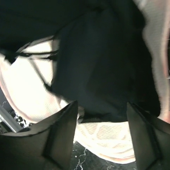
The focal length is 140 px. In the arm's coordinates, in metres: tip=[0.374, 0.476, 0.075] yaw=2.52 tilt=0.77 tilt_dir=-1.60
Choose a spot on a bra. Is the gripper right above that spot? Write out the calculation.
Bra: at (101, 60)
Where the gripper would land: (110, 98)
Gap right in the image ≈ -0.011 m
Gap up in the image ≈ 0.045 m
Image right, in the arm's axes = (cos(yaw), sin(yaw)) = (cos(2.52), sin(2.52)) = (-0.813, 0.582)
Image up, in the arm's axes = (-sin(yaw), cos(yaw)) = (-0.582, -0.813)
Move = gap right * image right + gap up * image up = -0.011 * (-0.813, 0.582) + 0.045 * (-0.582, -0.813) = (-0.017, -0.043) m
New position = tip + move = (0.374, 0.476) + (-0.017, -0.043) = (0.357, 0.433) m
Distance to move = sqrt((-0.017)^2 + (-0.043)^2) = 0.046 m
Lined up (within 0.02 m)? 0.046 >= 0.02, so no
